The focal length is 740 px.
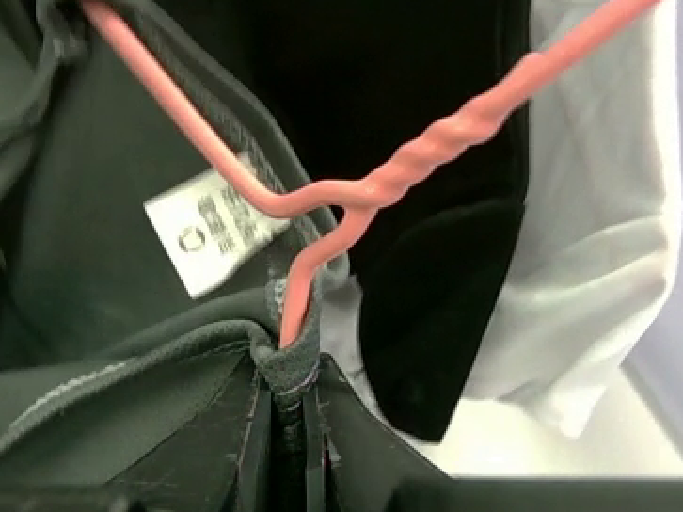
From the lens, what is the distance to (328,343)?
54.8cm

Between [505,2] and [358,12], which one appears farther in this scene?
[358,12]

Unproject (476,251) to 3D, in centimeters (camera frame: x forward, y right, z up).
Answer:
(37.5, 6.7, 0.2)

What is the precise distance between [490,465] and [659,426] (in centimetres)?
19.4

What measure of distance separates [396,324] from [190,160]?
0.263 meters

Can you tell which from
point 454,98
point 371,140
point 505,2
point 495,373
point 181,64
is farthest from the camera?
point 371,140

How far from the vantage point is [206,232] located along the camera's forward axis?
0.171 m

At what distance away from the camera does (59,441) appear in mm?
161

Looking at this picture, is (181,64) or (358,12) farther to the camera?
(358,12)

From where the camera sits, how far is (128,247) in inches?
7.22

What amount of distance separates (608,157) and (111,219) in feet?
0.967

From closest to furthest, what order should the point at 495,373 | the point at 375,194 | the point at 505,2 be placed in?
the point at 375,194 < the point at 505,2 < the point at 495,373

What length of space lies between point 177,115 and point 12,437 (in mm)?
81

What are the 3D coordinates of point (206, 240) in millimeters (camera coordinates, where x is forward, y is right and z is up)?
(171, -32, 4)

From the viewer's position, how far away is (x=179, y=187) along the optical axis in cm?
17.2

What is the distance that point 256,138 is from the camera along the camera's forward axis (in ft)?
0.541

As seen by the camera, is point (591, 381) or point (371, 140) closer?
point (591, 381)

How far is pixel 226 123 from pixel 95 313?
2.73 inches

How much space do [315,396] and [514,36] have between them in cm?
30.2

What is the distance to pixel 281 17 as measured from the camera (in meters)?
0.600

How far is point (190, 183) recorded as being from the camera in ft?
0.560

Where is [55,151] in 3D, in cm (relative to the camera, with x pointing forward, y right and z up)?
(18.0, -7.1, 2.6)

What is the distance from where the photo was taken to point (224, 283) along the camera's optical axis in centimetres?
17.1
